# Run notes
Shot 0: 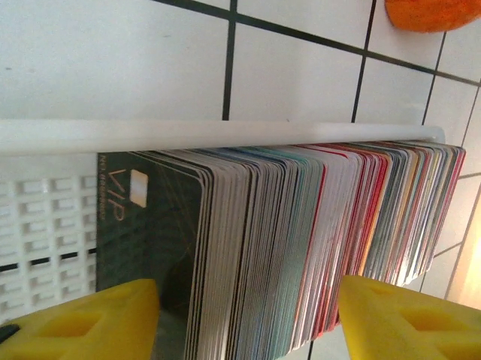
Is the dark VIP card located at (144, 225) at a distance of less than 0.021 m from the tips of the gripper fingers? no
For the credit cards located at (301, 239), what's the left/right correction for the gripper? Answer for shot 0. right 0.020 m
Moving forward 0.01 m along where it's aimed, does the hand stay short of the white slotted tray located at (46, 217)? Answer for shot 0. yes
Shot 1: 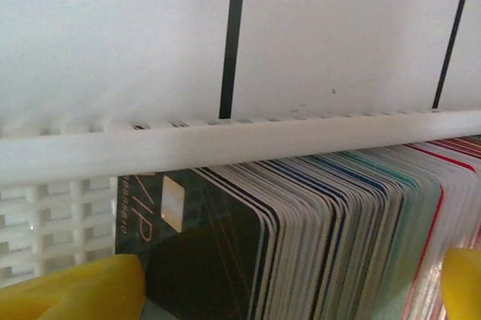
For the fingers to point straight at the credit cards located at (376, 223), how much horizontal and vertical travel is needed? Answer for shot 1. right 0.017 m, up 0.022 m
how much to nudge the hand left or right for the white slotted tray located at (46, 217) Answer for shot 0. left 0.074 m
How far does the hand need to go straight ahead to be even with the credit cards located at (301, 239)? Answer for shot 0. 0.019 m
